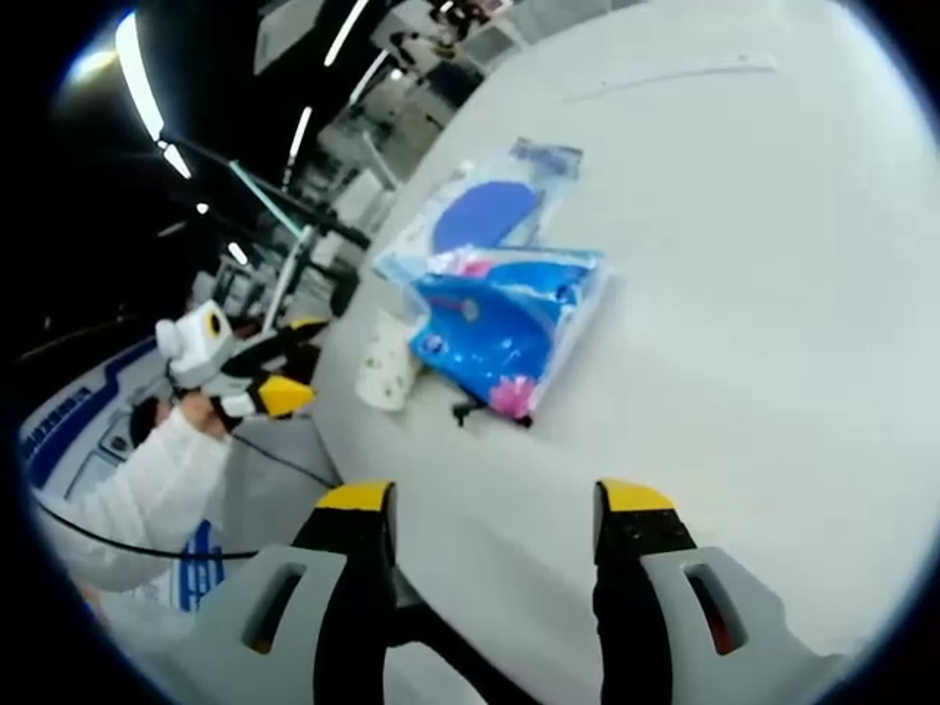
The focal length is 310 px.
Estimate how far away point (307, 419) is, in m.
0.49
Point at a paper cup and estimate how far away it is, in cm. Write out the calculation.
Location: (389, 367)
Edges: (365, 354), (417, 371)
Apparent size = sqrt((417 - 365)^2 + (371 - 354)^2) = 55 px
Actual size ≈ 4.8 cm
Depth = focal length * actual size / apparent size = 310 * 4.8 / 55 = 27.1 cm
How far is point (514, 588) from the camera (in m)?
0.15
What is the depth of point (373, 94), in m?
3.13
